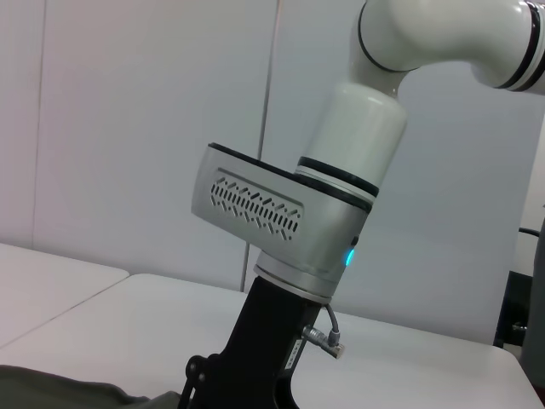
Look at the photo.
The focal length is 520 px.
Given the surface at (291, 308) and the surface at (61, 145), return the one farther from the camera.
The surface at (61, 145), I'd say.

The surface at (386, 74) nearer to the lens than the surface at (341, 15)?
Yes.

From where this photo was taken, how far away is the surface at (381, 209)?
Depth: 78.4 centimetres.

Estimate the distance from the camera to the surface at (111, 154).
Estimated at 85.2 centimetres.

Give the depth of the surface at (490, 186) relative to the camera.
The surface at (490, 186) sits about 75.4 centimetres away.

